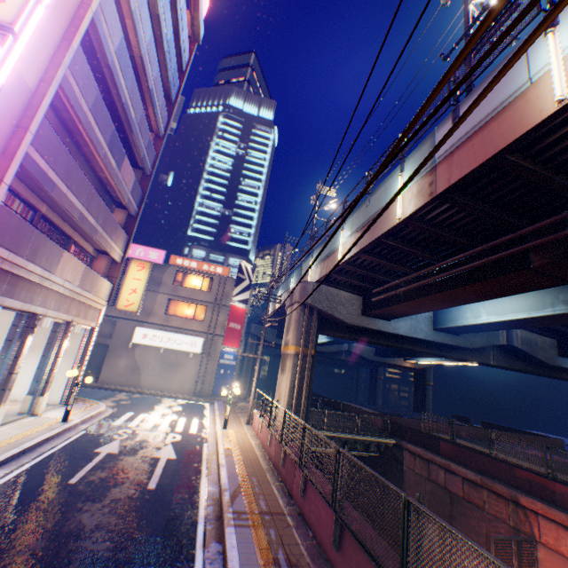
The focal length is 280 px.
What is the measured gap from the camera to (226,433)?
48.4 ft

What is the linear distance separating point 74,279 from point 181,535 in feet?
36.4

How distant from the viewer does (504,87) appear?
22.5ft

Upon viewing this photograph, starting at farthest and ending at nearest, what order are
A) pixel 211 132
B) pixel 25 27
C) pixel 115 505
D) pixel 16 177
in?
pixel 211 132
pixel 16 177
pixel 115 505
pixel 25 27

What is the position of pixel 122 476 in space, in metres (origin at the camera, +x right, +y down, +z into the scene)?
(-4.95, 5.90, 8.73)

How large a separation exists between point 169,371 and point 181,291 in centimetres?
753

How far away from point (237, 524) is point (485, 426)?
4250 centimetres

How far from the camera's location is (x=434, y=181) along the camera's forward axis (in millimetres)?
8750

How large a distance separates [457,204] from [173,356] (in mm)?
25315

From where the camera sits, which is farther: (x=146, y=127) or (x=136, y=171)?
(x=136, y=171)

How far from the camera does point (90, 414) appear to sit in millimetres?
14281

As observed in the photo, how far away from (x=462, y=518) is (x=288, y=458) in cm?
1158

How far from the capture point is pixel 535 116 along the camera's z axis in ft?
19.5

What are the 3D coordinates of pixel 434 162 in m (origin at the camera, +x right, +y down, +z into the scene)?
(4.73, -3.81, 8.94)

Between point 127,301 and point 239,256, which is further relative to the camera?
point 239,256

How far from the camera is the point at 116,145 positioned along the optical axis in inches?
544

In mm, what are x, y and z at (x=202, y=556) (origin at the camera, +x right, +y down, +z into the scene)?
(-1670, 5593, 5840)

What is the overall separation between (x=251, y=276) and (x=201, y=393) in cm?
1312

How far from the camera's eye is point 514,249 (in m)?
9.05

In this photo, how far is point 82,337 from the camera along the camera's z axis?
1617 cm

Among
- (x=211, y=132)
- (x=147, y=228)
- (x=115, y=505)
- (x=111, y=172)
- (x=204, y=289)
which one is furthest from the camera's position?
(x=211, y=132)

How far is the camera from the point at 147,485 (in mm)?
8430

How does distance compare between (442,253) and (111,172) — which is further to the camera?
(111,172)
